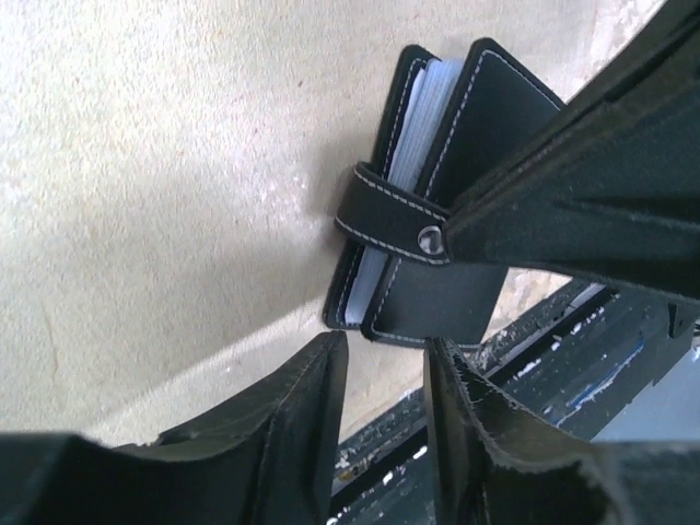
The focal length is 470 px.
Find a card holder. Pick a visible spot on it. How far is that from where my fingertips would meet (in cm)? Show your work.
Where the fingertips would meet: at (384, 344), depth ≈ 14.8 cm
Card holder: at (432, 301), depth ≈ 17.6 cm
Ahead = object depth - fingertip depth = 17.6 - 14.8 = 2.8 cm
Right of the fingertips ≈ 1.6 cm
Down from the fingertips ≈ -1.1 cm
Straight-line distance = √(ahead² + right² + down²) = √(2.8² + 1.6² + (-1.1)²) = 3.4 cm
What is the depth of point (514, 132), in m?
0.17
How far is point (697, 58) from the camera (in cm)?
8.9
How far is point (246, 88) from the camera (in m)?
0.13
